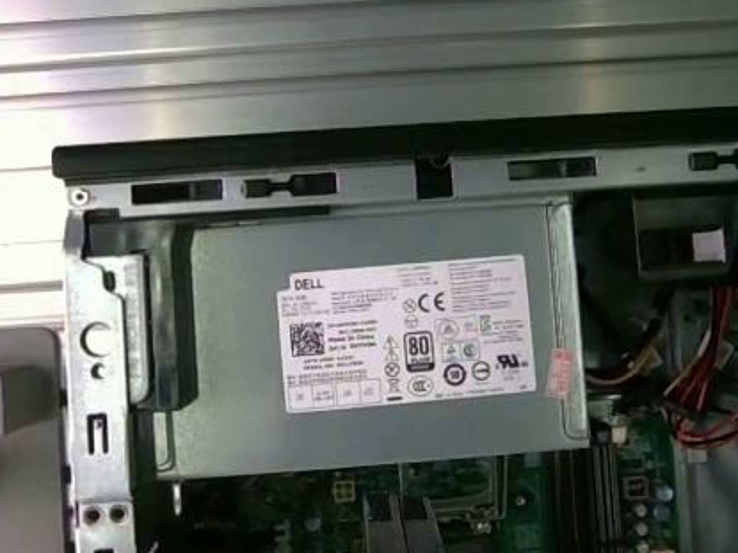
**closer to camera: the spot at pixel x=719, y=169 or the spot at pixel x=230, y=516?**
the spot at pixel x=719, y=169

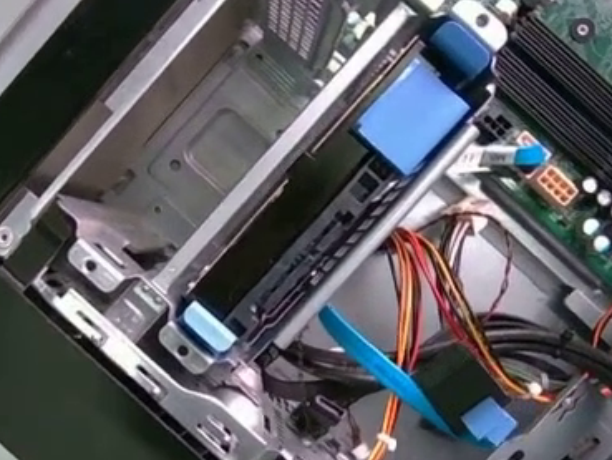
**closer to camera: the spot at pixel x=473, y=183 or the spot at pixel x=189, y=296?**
the spot at pixel x=189, y=296

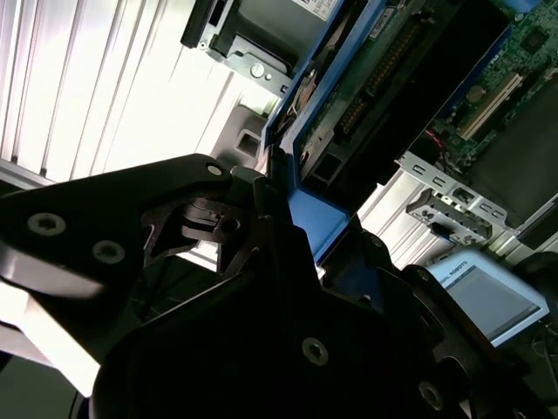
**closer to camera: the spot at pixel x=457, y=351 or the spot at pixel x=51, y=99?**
the spot at pixel x=457, y=351

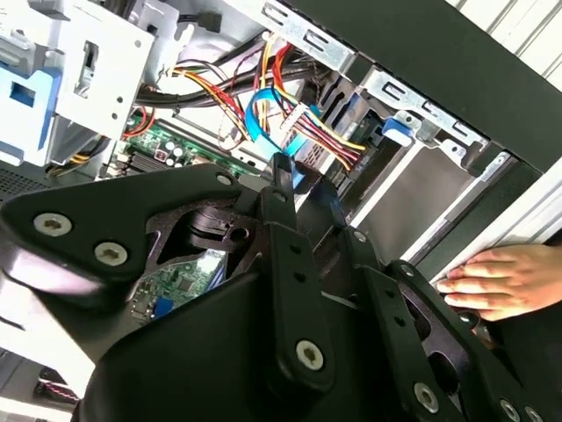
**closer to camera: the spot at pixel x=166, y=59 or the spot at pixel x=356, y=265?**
the spot at pixel x=356, y=265

